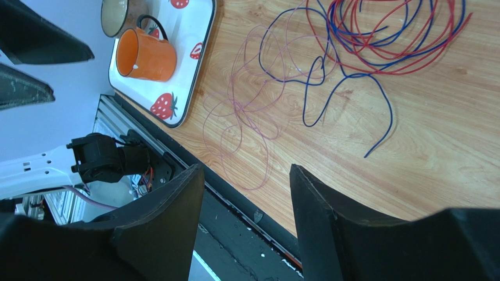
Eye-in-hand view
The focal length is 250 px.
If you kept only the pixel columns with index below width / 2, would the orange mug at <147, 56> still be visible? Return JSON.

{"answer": "yes"}

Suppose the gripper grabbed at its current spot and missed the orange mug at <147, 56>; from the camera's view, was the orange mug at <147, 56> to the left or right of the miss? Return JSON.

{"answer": "left"}

